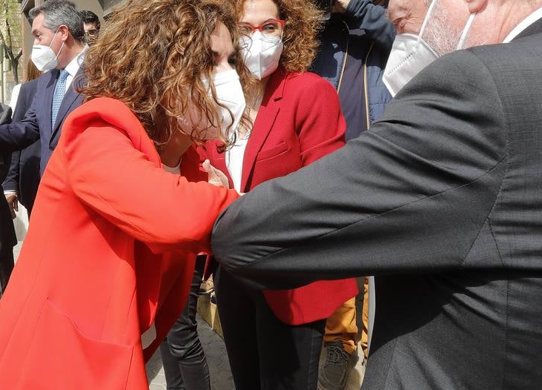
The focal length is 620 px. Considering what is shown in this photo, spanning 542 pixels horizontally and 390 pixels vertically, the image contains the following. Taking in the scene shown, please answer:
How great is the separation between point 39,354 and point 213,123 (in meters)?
0.70

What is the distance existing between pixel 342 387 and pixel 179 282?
1.92 metres

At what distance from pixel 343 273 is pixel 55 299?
0.71 m

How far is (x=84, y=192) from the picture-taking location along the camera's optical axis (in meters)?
1.29

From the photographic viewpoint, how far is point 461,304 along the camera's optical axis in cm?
101

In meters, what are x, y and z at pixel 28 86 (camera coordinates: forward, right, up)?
(4.36, -1.77, 0.79)

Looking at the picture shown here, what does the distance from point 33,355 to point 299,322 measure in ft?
3.34

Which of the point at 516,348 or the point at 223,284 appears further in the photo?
the point at 223,284

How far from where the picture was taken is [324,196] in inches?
37.9

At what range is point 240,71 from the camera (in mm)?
2070

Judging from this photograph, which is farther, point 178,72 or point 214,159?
point 214,159

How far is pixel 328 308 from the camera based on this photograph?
2194 millimetres

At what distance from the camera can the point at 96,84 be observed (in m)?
1.57

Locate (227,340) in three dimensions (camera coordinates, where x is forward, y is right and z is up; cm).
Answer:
(245, -17, -56)

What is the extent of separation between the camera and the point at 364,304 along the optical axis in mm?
3830

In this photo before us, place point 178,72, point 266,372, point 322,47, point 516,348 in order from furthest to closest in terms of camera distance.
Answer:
point 322,47, point 266,372, point 178,72, point 516,348

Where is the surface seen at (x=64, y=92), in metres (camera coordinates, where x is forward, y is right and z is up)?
(3.82, -1.31, 0.65)

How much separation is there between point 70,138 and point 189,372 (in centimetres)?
190

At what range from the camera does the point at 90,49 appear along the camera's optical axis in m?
1.62

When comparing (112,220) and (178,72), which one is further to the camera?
(178,72)

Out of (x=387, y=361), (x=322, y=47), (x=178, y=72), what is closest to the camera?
(x=387, y=361)

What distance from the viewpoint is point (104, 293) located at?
4.50ft

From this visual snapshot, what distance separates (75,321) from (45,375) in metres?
0.13
